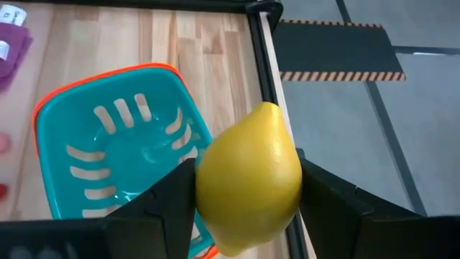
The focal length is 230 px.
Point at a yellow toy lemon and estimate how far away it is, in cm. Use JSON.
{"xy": [247, 183], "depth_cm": 8.2}
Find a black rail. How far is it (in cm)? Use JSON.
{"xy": [260, 65], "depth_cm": 42.1}
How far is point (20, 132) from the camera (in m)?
0.324
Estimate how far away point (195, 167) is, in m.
0.096
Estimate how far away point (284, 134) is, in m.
0.092
